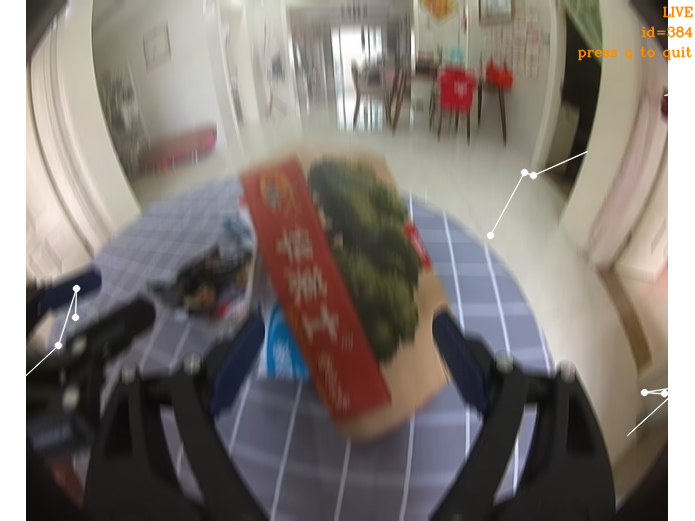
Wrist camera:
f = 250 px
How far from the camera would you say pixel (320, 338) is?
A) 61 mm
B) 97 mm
B
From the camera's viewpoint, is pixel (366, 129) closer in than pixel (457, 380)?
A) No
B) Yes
A
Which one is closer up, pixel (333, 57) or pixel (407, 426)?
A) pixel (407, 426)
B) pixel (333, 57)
A
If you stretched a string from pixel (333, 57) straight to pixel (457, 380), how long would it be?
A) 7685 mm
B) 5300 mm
B
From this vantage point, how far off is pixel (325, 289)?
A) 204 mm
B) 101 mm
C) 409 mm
B
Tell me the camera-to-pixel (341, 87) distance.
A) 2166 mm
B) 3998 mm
B
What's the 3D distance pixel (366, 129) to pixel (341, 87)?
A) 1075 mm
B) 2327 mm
B
